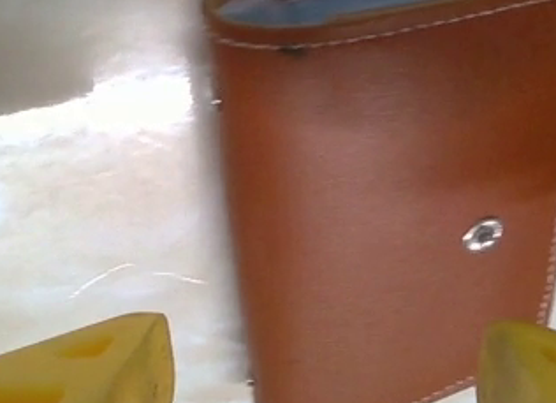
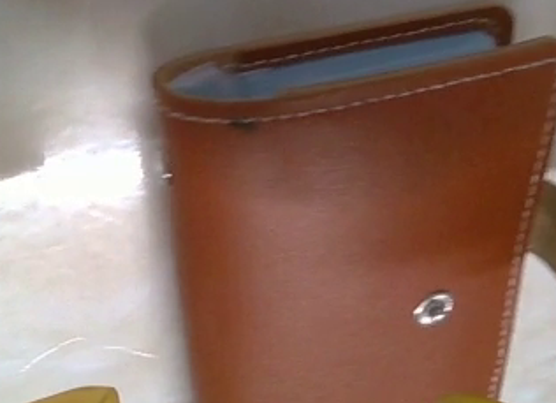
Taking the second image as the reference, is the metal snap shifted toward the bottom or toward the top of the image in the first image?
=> Toward the top.
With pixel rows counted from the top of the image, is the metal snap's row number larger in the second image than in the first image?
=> Yes.
